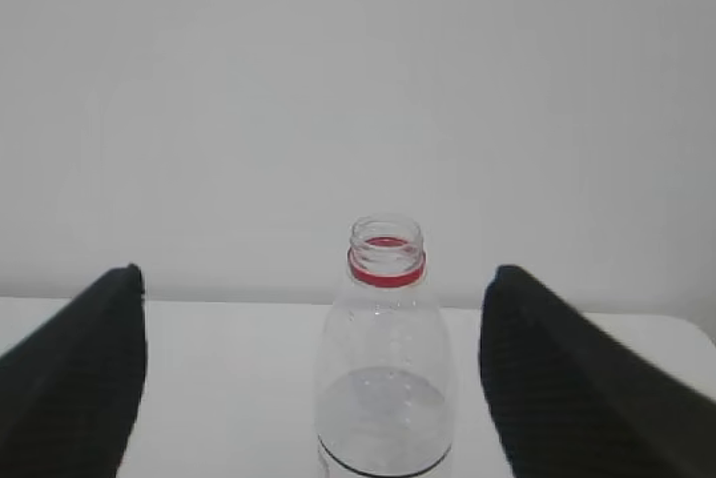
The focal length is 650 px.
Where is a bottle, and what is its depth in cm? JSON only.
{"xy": [385, 392], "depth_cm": 26.6}
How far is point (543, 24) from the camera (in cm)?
46.9
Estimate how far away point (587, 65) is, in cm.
48.0
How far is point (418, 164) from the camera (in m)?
0.52
